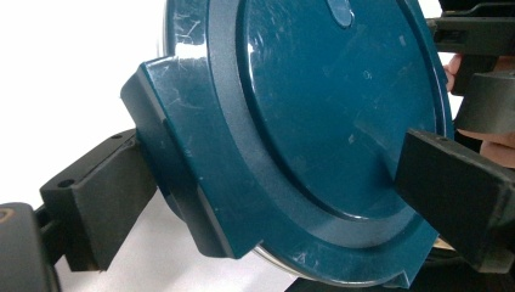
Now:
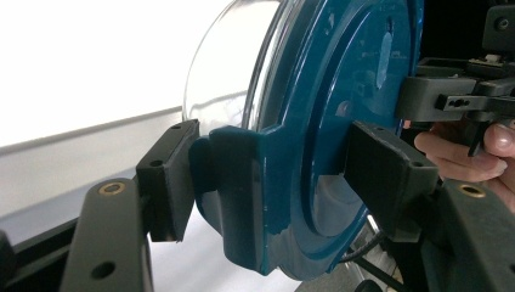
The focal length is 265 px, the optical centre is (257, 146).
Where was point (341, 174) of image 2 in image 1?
moved
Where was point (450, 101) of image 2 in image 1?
moved
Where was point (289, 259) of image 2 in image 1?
moved
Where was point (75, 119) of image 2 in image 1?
out of view
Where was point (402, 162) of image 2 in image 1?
on the gripper
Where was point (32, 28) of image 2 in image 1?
out of view
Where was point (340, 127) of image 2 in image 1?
moved
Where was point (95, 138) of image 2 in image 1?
out of view
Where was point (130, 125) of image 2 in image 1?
out of view
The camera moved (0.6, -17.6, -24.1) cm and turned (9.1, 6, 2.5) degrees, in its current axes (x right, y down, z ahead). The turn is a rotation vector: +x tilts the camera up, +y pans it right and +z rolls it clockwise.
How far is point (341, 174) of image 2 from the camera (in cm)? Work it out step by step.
Same point in image 1: it moved, so can't triangulate
Depth ≈ 12.4 cm
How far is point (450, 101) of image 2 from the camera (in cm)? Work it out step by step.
Same point in image 1: it moved, so can't triangulate
Depth ≈ 14.8 cm
